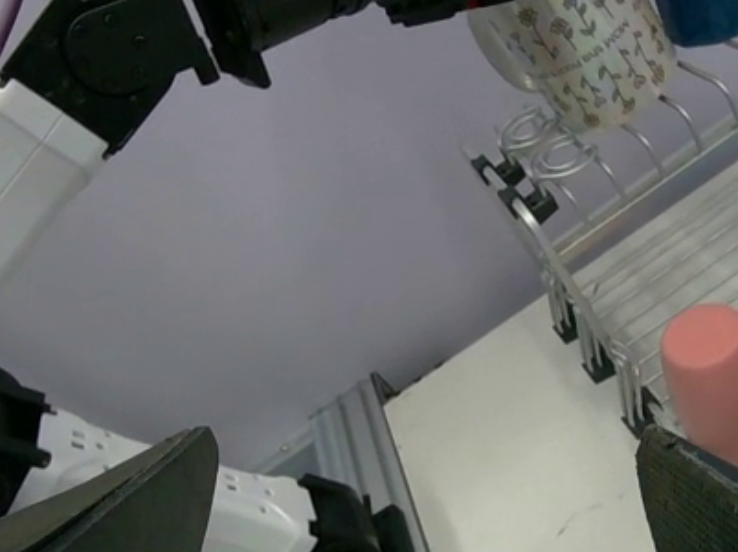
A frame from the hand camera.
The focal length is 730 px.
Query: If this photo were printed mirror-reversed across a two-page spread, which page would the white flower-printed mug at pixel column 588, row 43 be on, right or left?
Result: left
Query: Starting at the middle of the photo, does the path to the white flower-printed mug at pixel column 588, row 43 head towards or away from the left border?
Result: away from
